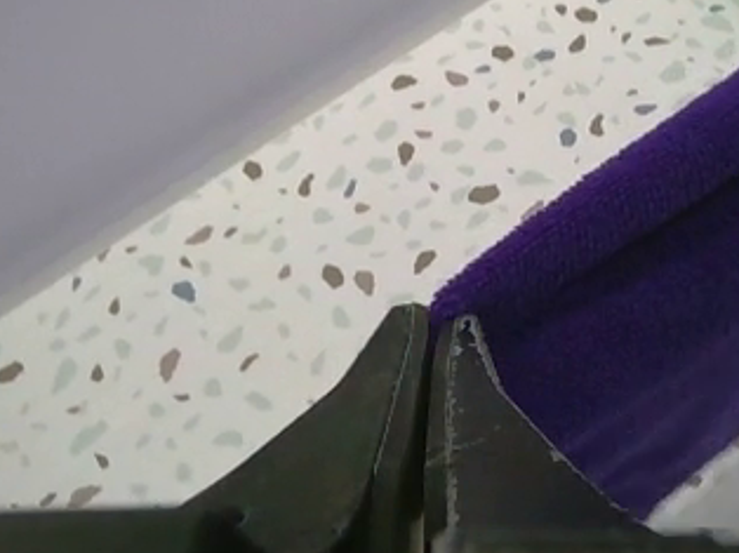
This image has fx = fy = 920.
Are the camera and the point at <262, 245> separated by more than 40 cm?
yes

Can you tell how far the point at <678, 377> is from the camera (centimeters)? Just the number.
17.3

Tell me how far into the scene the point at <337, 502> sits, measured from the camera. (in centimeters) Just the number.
7.8

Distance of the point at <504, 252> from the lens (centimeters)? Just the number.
15.0

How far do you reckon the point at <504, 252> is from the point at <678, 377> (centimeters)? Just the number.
5.0

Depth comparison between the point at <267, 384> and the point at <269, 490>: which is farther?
point at <267, 384>

